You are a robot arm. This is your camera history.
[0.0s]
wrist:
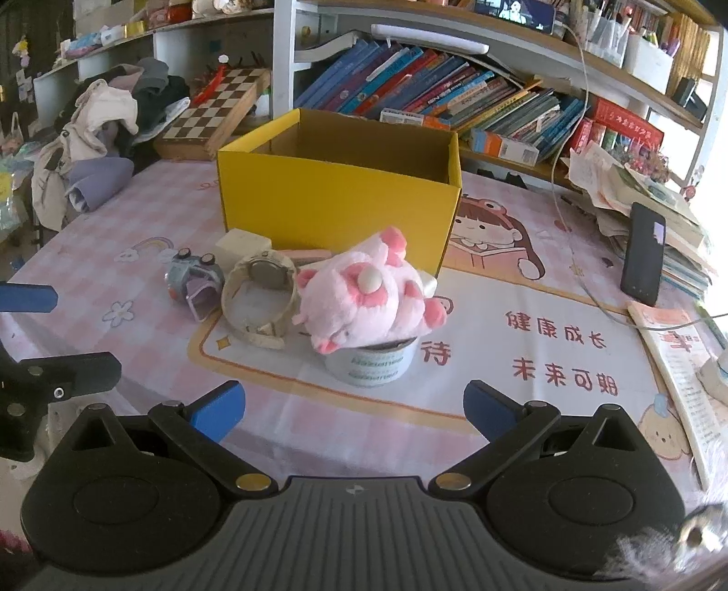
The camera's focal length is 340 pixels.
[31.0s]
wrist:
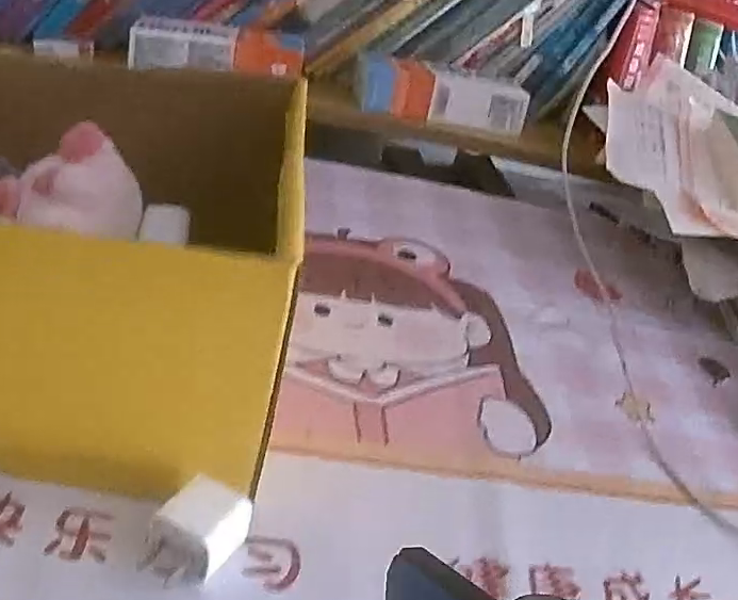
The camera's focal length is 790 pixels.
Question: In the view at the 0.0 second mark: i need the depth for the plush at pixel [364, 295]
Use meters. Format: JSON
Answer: {"estimate_m": 0.193}

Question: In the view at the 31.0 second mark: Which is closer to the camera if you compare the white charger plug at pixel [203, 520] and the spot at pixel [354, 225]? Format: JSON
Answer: {"estimate": "white charger plug at pixel [203, 520]"}

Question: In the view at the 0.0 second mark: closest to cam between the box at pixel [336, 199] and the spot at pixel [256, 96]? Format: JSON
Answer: {"estimate": "box at pixel [336, 199]"}

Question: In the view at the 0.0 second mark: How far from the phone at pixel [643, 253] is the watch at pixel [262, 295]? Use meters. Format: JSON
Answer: {"estimate_m": 0.545}

